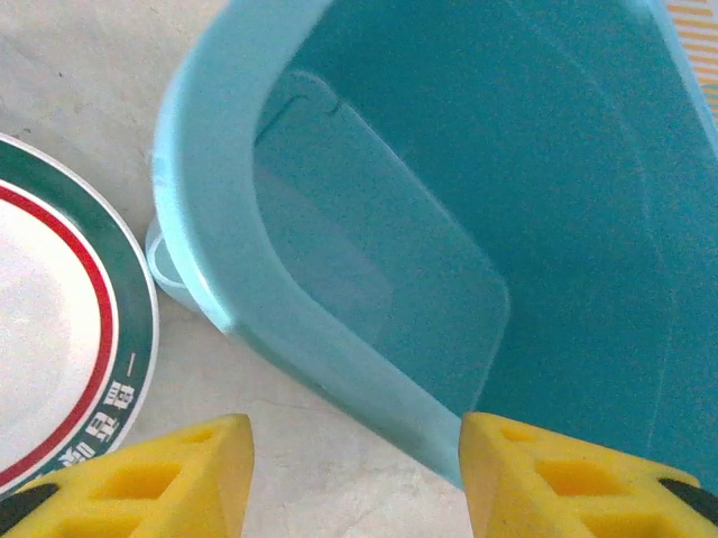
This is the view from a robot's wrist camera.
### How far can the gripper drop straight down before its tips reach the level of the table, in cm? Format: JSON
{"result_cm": 17.7}

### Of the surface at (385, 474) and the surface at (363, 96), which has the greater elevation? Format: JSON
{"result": "surface at (363, 96)"}

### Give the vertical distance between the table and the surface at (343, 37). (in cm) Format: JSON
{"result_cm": 6.6}

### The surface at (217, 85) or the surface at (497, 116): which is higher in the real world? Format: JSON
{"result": "surface at (217, 85)"}

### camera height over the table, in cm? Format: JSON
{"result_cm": 25.5}

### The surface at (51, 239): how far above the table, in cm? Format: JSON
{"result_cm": 0.0}

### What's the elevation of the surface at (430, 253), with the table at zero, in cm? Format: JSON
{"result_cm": 2.4}

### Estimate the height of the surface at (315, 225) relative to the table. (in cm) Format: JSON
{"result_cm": 2.3}

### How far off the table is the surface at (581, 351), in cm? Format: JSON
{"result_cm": 9.0}

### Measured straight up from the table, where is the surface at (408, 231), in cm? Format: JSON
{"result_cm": 2.6}

